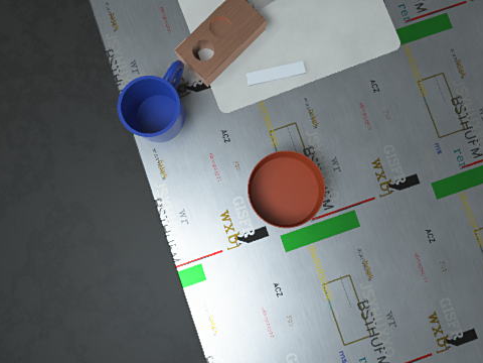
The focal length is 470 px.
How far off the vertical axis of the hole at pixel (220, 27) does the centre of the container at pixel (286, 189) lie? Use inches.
8.5 inches.

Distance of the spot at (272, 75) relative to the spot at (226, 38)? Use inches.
2.9 inches.

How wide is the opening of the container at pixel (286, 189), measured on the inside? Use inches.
3.5 inches.

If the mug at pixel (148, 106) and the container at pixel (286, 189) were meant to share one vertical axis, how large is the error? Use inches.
7.3 inches.

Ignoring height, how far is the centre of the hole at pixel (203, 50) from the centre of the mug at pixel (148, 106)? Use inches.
3.8 inches.

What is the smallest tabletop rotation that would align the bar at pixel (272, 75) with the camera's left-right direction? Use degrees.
13 degrees.

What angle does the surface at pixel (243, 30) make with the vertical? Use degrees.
90 degrees.

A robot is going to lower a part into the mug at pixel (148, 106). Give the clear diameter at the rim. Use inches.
2.5 inches.

